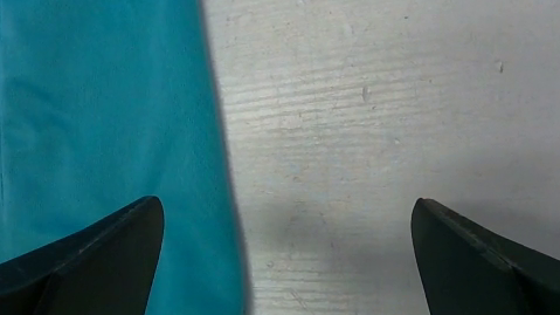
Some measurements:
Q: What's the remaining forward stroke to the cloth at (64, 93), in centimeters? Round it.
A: 8 cm
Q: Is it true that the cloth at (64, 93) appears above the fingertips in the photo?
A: yes
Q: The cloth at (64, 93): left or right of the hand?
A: left
